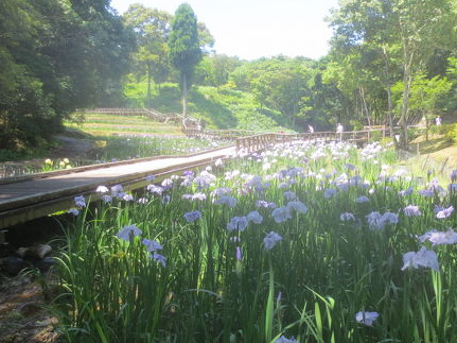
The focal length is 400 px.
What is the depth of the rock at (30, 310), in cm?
296.5
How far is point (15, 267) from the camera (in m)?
3.945
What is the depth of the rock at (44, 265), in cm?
403.1
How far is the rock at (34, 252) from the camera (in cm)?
430.5
